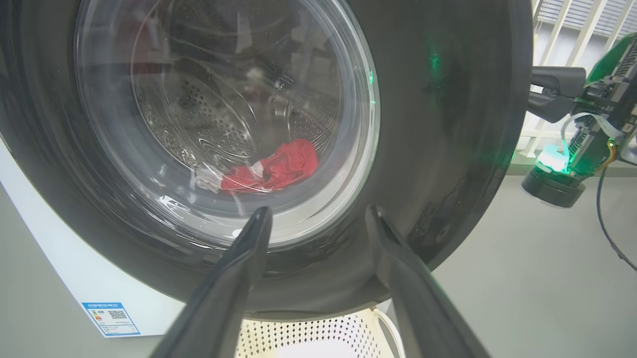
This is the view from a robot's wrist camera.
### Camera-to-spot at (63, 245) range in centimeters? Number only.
33.5

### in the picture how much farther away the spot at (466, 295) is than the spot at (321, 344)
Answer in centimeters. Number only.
13.9

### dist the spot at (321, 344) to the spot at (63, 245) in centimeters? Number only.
47.9

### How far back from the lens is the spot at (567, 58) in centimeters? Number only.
123.8

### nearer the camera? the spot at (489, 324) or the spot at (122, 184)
spot at (122, 184)

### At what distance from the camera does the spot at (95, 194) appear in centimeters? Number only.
28.3

